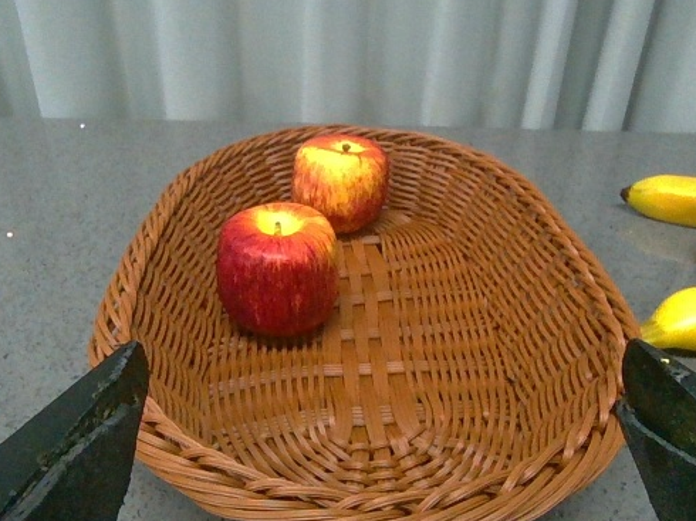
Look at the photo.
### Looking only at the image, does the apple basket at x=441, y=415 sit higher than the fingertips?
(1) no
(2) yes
1

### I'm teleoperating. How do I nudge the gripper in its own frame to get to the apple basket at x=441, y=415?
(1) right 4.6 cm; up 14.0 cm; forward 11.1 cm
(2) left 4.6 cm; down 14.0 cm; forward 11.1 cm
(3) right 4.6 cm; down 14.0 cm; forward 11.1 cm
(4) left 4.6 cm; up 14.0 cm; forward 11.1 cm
3

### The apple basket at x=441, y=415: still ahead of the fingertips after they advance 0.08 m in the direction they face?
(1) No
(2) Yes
2

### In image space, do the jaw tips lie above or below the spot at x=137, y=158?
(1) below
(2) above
1

